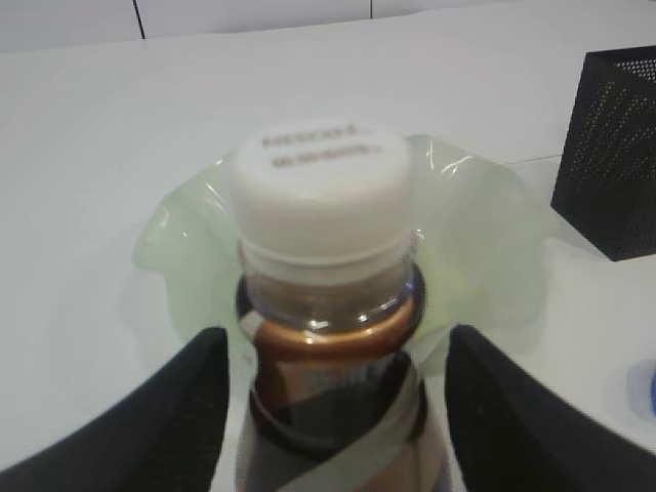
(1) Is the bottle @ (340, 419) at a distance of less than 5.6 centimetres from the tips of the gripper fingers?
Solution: Yes
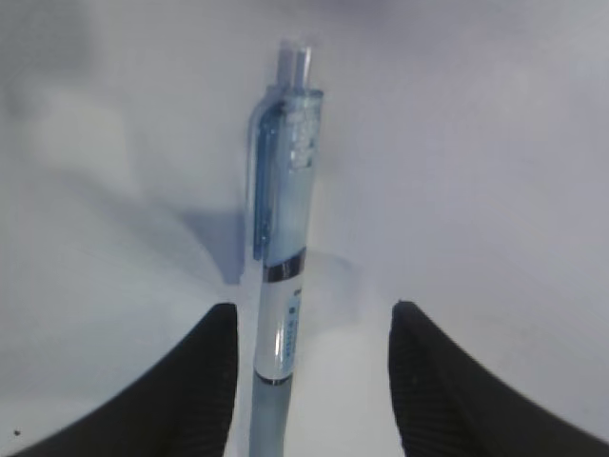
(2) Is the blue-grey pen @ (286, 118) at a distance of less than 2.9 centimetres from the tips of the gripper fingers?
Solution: No
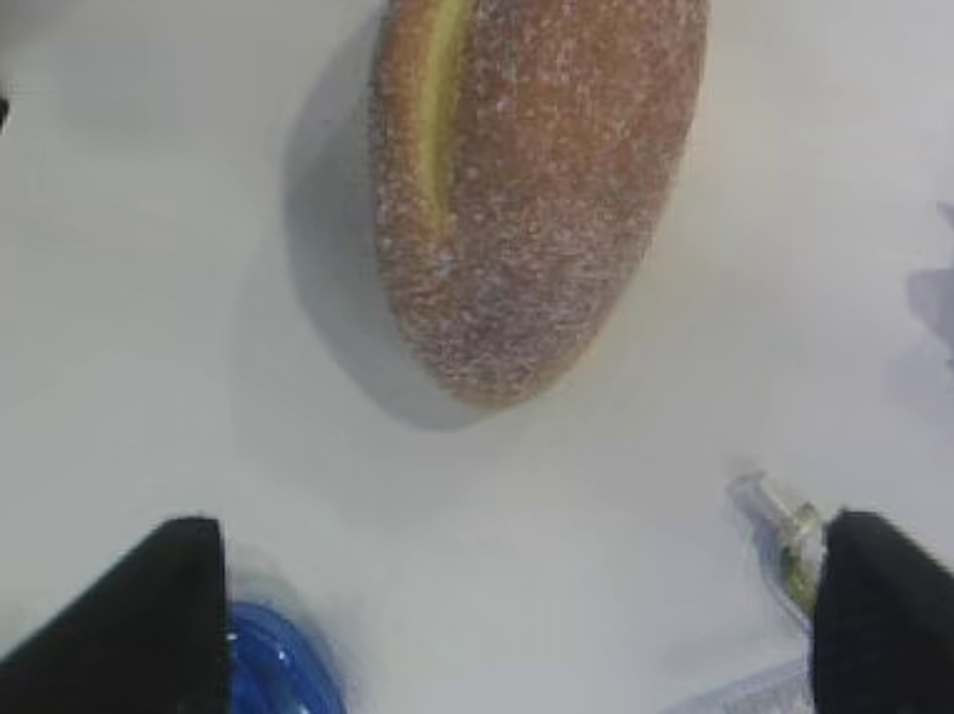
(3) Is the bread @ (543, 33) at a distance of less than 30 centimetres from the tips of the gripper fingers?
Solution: Yes
